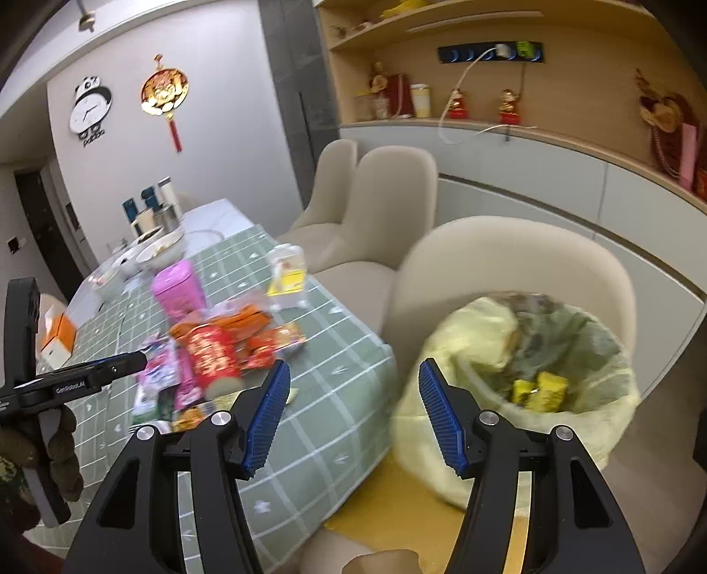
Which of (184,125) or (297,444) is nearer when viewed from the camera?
(297,444)

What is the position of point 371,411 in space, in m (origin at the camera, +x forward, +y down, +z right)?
(0.283, 0.126, 0.019)

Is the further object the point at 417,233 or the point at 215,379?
the point at 417,233

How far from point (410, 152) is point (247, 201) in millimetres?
1616

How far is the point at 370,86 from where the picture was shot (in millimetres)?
1171

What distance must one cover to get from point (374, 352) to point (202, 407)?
0.213 metres

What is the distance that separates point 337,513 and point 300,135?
2.012m

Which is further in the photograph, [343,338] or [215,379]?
[343,338]

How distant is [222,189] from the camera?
1.821 metres

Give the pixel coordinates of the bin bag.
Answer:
(522, 384)

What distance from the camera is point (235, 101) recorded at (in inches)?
59.31

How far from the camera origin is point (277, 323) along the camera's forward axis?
39.2 cm

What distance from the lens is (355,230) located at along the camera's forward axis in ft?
3.504

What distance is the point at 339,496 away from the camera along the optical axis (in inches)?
9.76

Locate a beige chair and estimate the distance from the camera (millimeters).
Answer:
[507,261], 306 millimeters

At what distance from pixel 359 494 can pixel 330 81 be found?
161.9cm

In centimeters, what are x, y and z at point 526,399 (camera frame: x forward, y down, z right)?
(27.9, 13.1, 21.9)

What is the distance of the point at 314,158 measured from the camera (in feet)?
5.444

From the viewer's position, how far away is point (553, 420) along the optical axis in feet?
0.466
